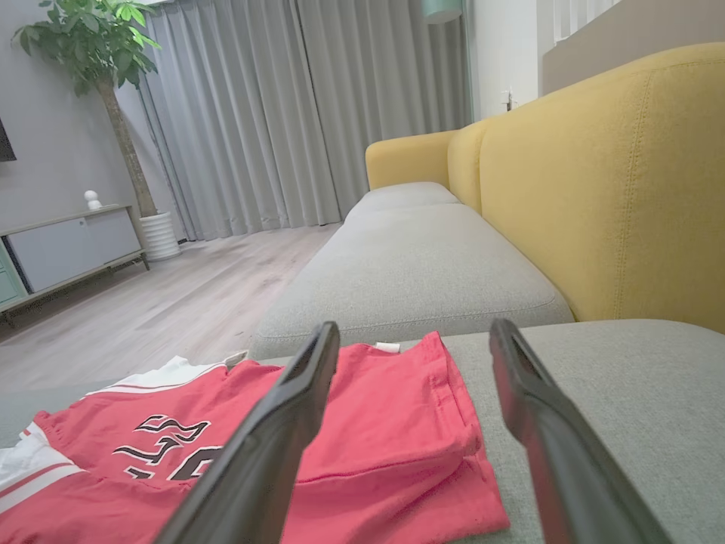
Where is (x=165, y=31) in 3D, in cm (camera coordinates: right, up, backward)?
(-167.4, 204.9, -348.6)

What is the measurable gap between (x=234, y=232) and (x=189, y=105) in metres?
1.171

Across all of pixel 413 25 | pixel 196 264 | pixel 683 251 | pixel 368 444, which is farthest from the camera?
pixel 413 25

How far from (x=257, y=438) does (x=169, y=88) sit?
424.8 cm

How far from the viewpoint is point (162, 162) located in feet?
12.464

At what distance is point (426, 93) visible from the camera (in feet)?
10.960

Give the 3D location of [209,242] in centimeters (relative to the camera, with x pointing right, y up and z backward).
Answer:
(-143.5, 26.6, -375.2)

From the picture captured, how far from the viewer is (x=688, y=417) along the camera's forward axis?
23.8 cm

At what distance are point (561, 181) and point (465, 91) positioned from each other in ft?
10.076

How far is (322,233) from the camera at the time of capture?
3.245m

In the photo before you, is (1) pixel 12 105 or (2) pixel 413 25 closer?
(1) pixel 12 105

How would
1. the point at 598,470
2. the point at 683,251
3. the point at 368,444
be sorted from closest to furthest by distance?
1. the point at 598,470
2. the point at 368,444
3. the point at 683,251

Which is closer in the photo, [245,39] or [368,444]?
[368,444]

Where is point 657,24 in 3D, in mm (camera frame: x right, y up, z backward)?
(655, 558, -774)

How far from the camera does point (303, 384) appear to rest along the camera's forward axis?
8.5 centimetres

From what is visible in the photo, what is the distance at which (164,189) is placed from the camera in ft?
12.359

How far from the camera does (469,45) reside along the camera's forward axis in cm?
306.9

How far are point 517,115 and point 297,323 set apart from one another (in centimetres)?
81.7

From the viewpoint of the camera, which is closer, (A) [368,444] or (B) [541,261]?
(A) [368,444]

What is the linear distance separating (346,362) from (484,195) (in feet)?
4.063

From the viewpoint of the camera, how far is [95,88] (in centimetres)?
315.6

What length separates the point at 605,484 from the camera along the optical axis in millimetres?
54

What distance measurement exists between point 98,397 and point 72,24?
326.1 cm
